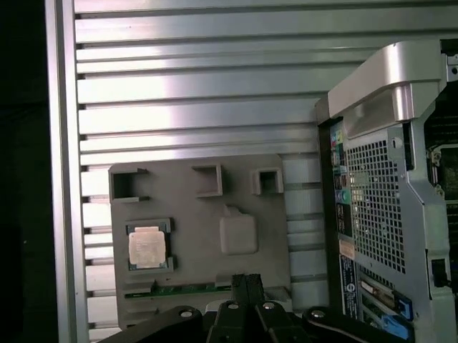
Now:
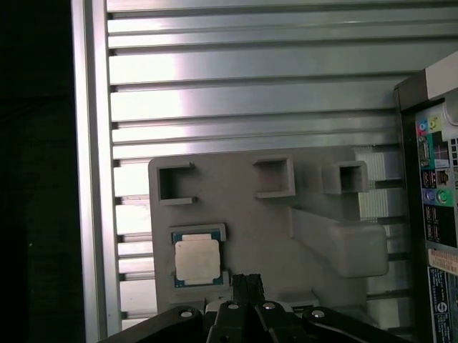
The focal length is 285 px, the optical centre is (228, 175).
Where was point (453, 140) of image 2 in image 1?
[348, 150]
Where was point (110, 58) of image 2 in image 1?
[78, 81]
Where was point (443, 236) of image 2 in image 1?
[346, 228]
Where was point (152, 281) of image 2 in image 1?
[112, 265]
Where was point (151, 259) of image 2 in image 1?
[111, 247]
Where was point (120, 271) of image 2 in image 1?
[86, 257]
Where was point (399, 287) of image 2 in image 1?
[318, 272]
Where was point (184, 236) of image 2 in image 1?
[136, 228]
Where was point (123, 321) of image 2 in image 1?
[88, 299]
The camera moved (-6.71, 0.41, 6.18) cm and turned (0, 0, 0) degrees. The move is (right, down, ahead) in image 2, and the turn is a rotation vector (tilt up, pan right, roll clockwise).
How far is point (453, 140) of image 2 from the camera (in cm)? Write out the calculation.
In image 1: (348, 150)
Lens distortion: small
Without the rotation = (348, 150) rotated by (0, 0, 0) degrees = (348, 150)
Parallax in x = 348 - 453 = -105 px
Pixels from centre = 348 - 228 = 120 px
Depth = (focal length * move right - pixels from centre * move ahead) / parallax = (285 * (-6.71) - 120 * 6.18) / (-105) = (-1912.35 - 741.6) / (-105) = -2653.95 / (-105) = 25.3 cm
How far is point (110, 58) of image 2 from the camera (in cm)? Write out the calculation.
In image 1: (78, 81)
Lens distortion: small
Without the rotation = (78, 81) rotated by (0, 0, 0) degrees = (78, 81)
Parallax in x = 78 - 110 = -32 px
Pixels from centre = 78 - 228 = -150 px
Depth = (focal length * move right - pixels from centre * move ahead) / parallax = (285 * (-6.71) - (-150) * 6.18) / (-32) = (-1912.35 - (-927)) / (-32) = -985.35 / (-32) = 30.8 cm
